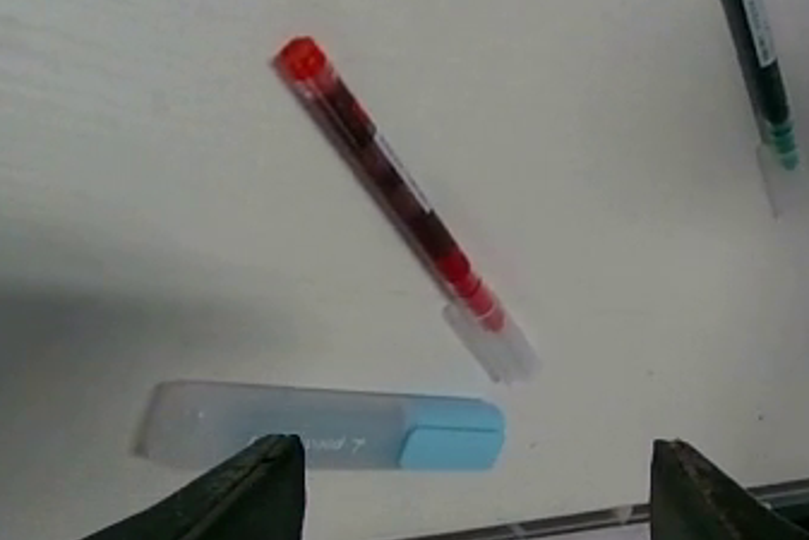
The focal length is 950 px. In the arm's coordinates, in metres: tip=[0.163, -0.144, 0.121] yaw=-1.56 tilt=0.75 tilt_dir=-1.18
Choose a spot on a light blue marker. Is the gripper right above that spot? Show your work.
Light blue marker: pixel (327, 423)
Going straight down, the gripper lands at: (178, 213)
Error right in the image ≈ 0.025 m
Error up in the image ≈ -0.071 m
Image right, in the arm's axes = (cos(yaw), sin(yaw)) = (cos(-1.56), sin(-1.56)) = (0.011, -1.000)
Image up, in the arm's axes = (-sin(yaw), cos(yaw)) = (1.000, 0.011)
Move = error right × image right + error up × image up = 0.025 × (0.011, -1.000) + (-0.071) × (1.000, 0.011) = (-0.071, -0.026) m
Goal = tip + move = (0.163, -0.144) + (-0.071, -0.026) = (0.092, -0.170) m
Distance to move = √((-0.071)² + (-0.026)²) = 0.076 m
Lined up (within 0.02 m)? 0.076 ≥ 0.02, so no
